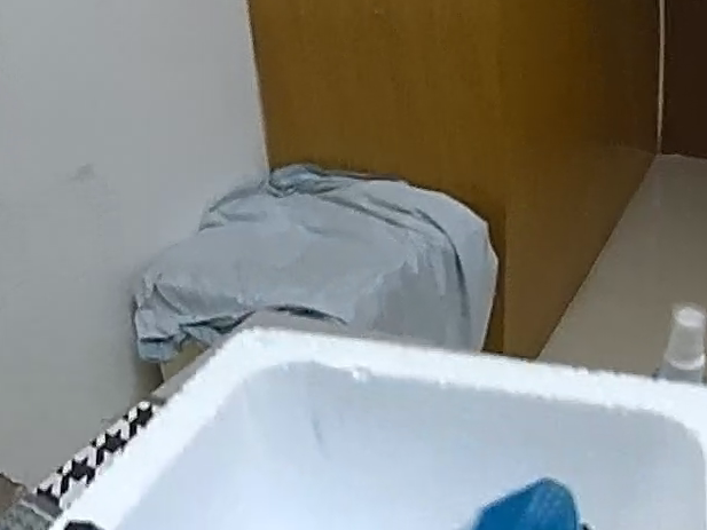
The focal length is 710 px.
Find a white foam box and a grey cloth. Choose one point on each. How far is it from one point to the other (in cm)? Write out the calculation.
White foam box: at (308, 469), depth ≈ 25.0 cm
Grey cloth: at (397, 258), depth ≈ 125.1 cm
Offset in the image plane ≈ 24.4 cm
Depth offset = 125.1 - 25.0 = 100.1 cm
Distance = √(offset in the image plane² + depth offset²) = √(24.4² + 100.1²) = 103.0 cm
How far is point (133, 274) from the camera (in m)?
1.361
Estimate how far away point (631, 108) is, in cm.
254.5
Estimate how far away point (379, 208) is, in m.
1.400
